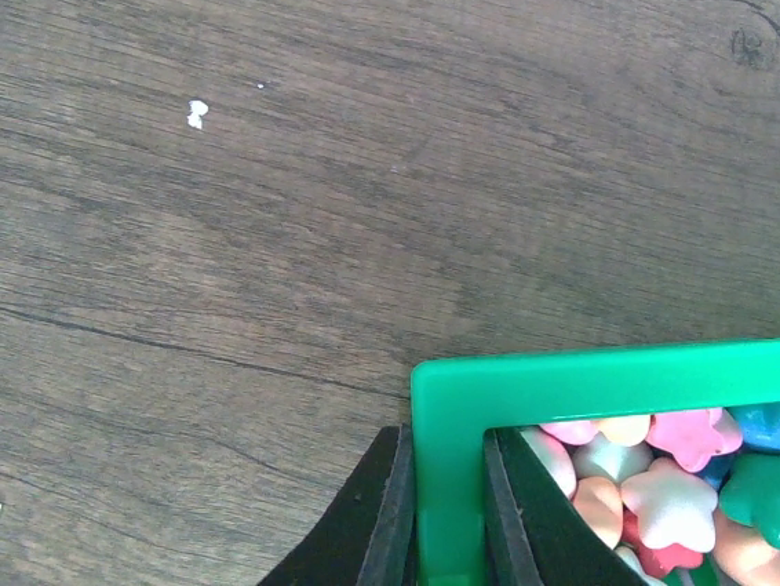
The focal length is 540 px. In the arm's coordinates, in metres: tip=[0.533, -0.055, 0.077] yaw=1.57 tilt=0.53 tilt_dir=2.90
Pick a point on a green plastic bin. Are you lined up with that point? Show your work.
Green plastic bin: at (470, 396)
Where the gripper would land: (450, 456)
Gap right in the image ~ 0.002 m
Gap up in the image ~ 0.013 m
Image right, in the arm's axes = (cos(yaw), sin(yaw)) = (cos(1.57), sin(1.57)) = (0.001, 1.000)
Image up, in the arm's axes = (-sin(yaw), cos(yaw)) = (-1.000, 0.001)
Move = gap right * image right + gap up * image up = 0.002 * (0.001, 1.000) + 0.013 * (-1.000, 0.001) = (-0.013, 0.002) m
New position = tip + move = (0.533, -0.055) + (-0.013, 0.002) = (0.520, -0.053) m
Length of the move = sqrt((-0.013)**2 + 0.002**2) = 0.013 m
Lined up (within 0.02 m)? 0.013 < 0.02, so yes
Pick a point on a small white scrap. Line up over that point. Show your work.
Small white scrap: at (197, 106)
Where the gripper would land: (450, 456)
Gap right in the image ~ -0.064 m
Gap up in the image ~ 0.085 m
Image right, in the arm's axes = (cos(yaw), sin(yaw)) = (cos(1.57), sin(1.57)) = (0.001, 1.000)
Image up, in the arm's axes = (-sin(yaw), cos(yaw)) = (-1.000, 0.001)
Move = gap right * image right + gap up * image up = -0.064 * (0.001, 1.000) + 0.085 * (-1.000, 0.001) = (-0.085, -0.064) m
New position = tip + move = (0.533, -0.055) + (-0.085, -0.064) = (0.448, -0.119) m
Length of the move = sqrt((-0.085)**2 + (-0.064)**2) = 0.106 m
Lined up already (within 0.02 m)? 0.106 >= 0.02, so no
